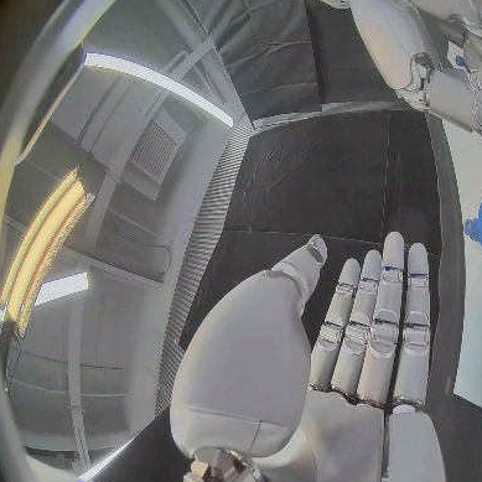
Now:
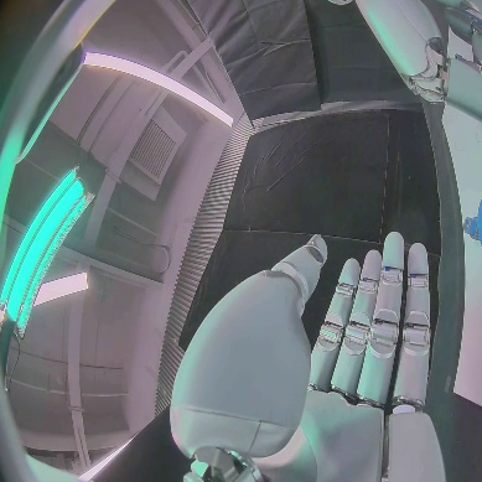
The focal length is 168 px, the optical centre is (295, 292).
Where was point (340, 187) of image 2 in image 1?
[340, 188]
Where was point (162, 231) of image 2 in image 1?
[163, 231]
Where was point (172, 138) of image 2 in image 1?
[173, 138]
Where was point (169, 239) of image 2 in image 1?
[169, 240]
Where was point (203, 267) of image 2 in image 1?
[203, 267]
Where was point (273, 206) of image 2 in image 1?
[273, 206]
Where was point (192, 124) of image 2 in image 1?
[193, 125]
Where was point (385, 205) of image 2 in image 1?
[386, 205]
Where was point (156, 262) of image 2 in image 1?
[157, 262]
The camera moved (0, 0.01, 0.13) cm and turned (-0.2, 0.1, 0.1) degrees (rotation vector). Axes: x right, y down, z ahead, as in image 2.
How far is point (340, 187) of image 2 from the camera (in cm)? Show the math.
In image 1: (340, 188)
Lens distortion: too large to triangulate
Depth ~ 76.3 cm
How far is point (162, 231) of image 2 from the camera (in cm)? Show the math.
In image 1: (163, 231)
Lens distortion: too large to triangulate
Depth ~ 144.1 cm
